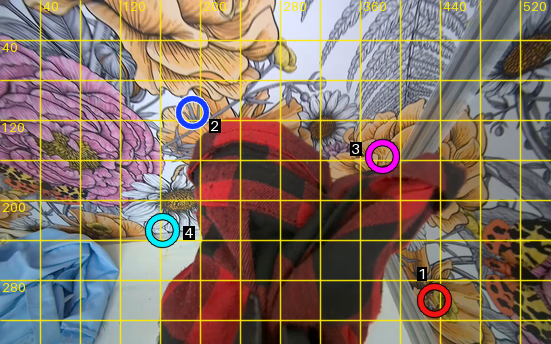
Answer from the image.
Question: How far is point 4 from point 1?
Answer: about 28.3 in

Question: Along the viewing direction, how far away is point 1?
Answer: about 16.3 in

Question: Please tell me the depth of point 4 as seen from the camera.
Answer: about 23.4 in

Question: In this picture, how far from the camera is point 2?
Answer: about 13.4 in

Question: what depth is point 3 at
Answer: about 17.4 in

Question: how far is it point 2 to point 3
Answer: about 16.2 in

